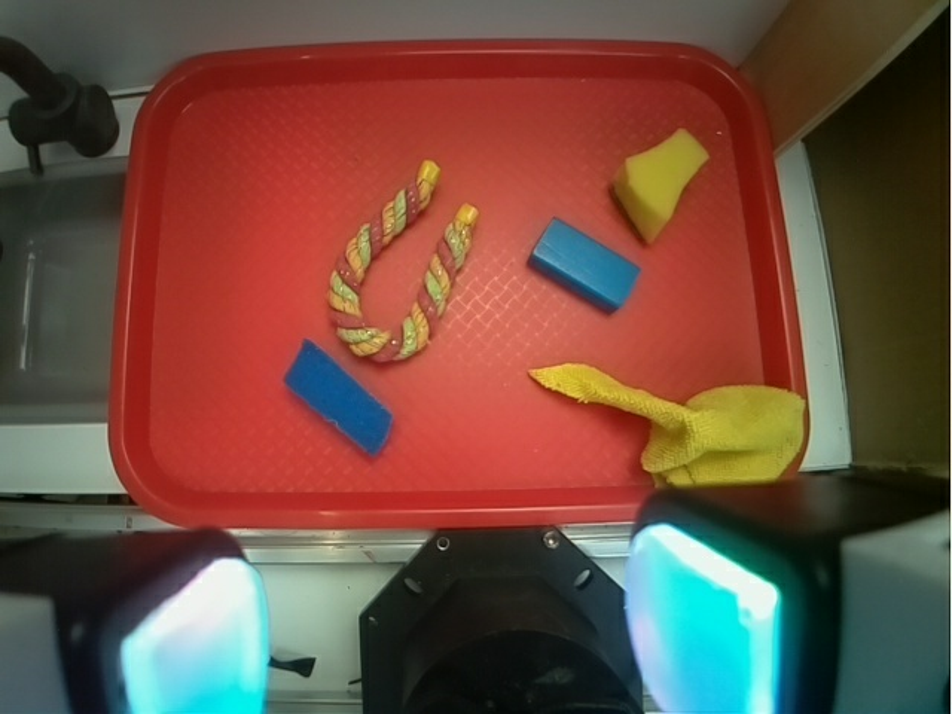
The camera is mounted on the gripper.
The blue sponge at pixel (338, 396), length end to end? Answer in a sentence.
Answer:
A ruler laid along the blue sponge at pixel (338, 396) would read about 0.066 meters.
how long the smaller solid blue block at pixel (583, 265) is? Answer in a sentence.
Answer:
The estimate for the length of the smaller solid blue block at pixel (583, 265) is 0.060 meters.
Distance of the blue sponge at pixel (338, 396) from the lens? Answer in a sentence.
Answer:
The blue sponge at pixel (338, 396) appears at a camera distance of 0.264 meters.
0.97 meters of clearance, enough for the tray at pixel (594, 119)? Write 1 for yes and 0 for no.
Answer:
1
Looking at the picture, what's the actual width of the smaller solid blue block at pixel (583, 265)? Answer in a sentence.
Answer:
A grasp on the smaller solid blue block at pixel (583, 265) requires a jaw opening of about 0.032 meters.
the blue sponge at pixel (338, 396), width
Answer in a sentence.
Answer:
The blue sponge at pixel (338, 396) has a width of 0.028 meters.
